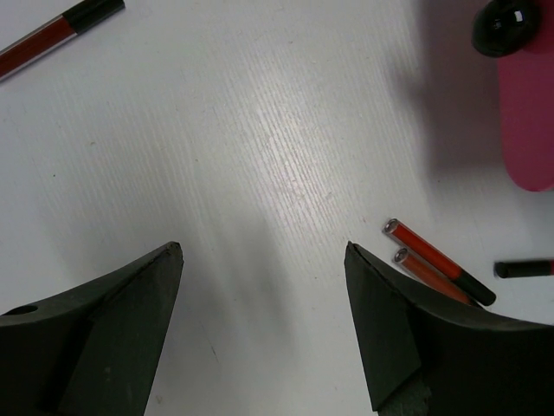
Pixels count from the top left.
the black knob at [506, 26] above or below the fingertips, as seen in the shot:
above
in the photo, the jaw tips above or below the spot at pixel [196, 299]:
above
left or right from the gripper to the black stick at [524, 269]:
right
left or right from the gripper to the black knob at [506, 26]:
right
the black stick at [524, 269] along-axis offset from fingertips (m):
0.054
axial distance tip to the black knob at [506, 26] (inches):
4.0
